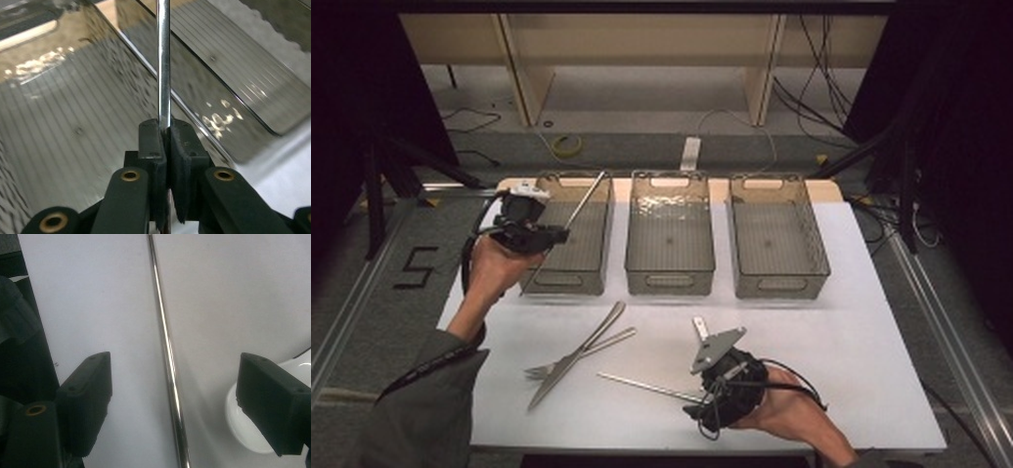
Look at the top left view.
In camera coordinates, the thin metal chopstick at (x=164, y=57) has a depth of 10 centimetres.
Measured from the camera, the spot at pixel (x=187, y=166) is 8 centimetres away.
The camera sees the spot at pixel (x=286, y=123) at a depth of 27 centimetres.
The depth of the spot at pixel (x=76, y=144) is 24 centimetres.
The additional distance from the camera to the spot at pixel (x=70, y=81), beyond the spot at pixel (x=96, y=163), is 5 centimetres.
